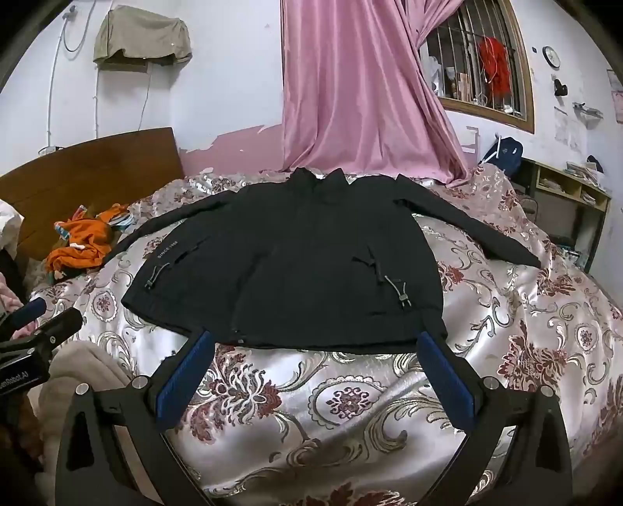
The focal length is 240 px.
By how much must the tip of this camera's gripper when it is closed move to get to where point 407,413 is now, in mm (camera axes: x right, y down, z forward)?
(88, 104, 49)

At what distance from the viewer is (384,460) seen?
0.509 feet

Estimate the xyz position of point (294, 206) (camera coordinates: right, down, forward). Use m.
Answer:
(-0.050, -0.151, 0.629)

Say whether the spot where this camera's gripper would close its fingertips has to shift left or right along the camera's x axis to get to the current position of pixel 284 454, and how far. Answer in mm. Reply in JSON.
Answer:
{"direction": "left", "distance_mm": 30}

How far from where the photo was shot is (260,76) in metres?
1.167

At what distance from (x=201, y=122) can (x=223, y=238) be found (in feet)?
4.810

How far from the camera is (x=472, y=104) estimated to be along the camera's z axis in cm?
102.2

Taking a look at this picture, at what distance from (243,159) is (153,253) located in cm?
129.2

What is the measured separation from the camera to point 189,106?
51.30 inches

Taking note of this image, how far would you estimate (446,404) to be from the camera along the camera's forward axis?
0.228 feet

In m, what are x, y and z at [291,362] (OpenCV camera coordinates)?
(-0.024, 0.116, 0.261)

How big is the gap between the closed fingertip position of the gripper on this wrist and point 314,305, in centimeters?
17.7

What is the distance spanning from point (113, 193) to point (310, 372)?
136.4cm

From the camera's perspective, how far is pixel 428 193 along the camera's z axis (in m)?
0.571

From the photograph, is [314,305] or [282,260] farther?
[282,260]

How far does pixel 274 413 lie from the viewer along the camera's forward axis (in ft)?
0.730

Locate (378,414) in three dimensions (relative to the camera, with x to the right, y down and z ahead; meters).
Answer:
(0.061, 0.141, 0.185)

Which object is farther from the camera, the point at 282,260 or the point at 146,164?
the point at 146,164

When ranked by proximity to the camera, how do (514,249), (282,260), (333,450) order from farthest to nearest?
(514,249) → (282,260) → (333,450)

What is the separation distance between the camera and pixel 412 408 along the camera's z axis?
7.15 inches

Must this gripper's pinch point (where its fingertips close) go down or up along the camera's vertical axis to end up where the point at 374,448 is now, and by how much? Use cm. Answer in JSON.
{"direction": "down", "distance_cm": 13.4}

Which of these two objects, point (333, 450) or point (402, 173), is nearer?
point (333, 450)

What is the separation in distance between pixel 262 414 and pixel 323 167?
1.374m

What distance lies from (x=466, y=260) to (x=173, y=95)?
80.50 inches

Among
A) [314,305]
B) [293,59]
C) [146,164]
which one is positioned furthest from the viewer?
[146,164]

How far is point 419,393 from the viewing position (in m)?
0.194

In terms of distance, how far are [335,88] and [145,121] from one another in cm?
124.3
